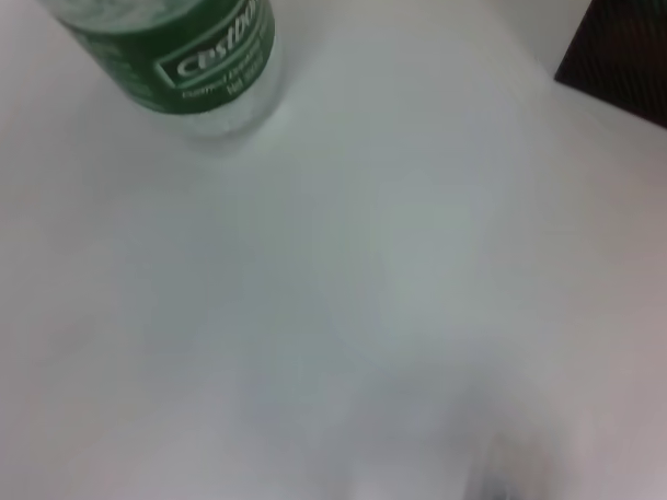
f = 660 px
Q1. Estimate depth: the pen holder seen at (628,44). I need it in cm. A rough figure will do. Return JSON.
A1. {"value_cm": 20}

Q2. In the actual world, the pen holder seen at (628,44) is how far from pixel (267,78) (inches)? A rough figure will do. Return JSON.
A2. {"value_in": 4}

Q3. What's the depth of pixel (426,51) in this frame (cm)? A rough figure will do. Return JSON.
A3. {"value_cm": 25}

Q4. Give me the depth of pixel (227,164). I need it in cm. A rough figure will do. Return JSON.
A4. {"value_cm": 24}

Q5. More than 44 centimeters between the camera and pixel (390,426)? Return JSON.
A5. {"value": false}

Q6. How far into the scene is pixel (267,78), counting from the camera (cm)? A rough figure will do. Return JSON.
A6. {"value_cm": 22}

